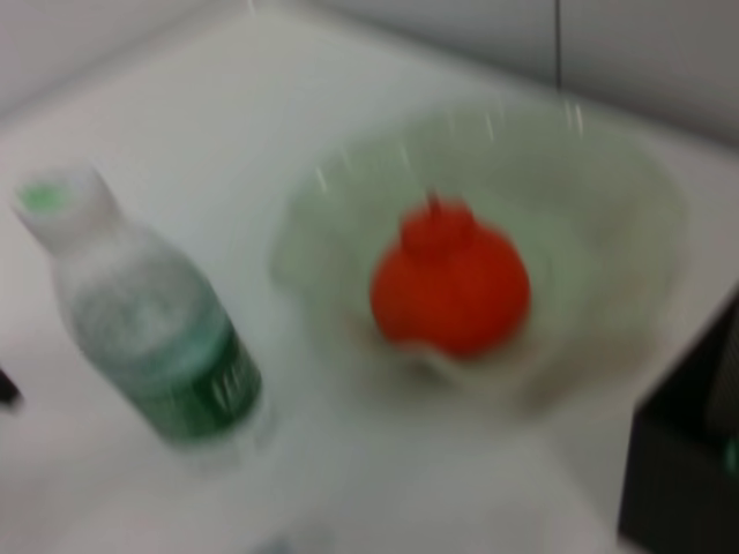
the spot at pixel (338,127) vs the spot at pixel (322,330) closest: the spot at pixel (322,330)
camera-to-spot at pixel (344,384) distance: 0.399 metres
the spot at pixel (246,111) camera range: 0.670 metres
